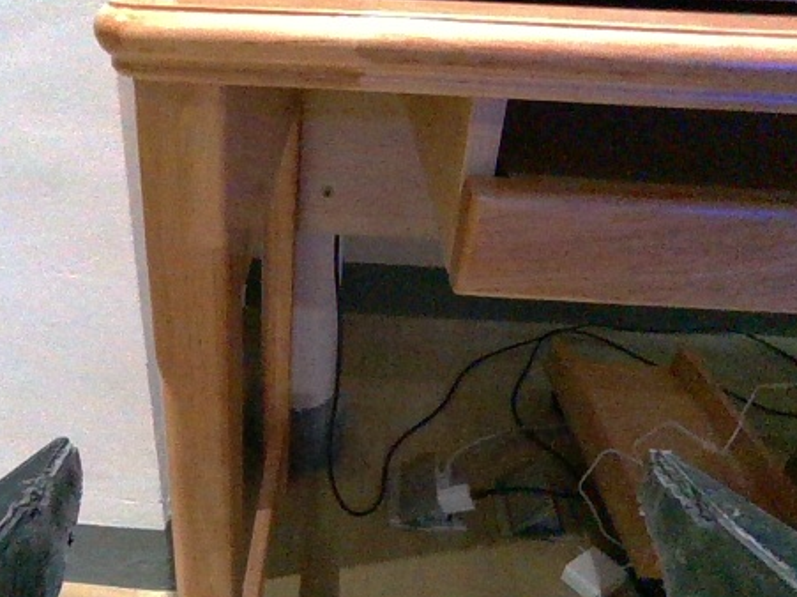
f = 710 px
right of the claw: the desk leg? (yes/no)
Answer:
No.
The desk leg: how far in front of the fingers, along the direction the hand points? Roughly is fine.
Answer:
0.21 m.
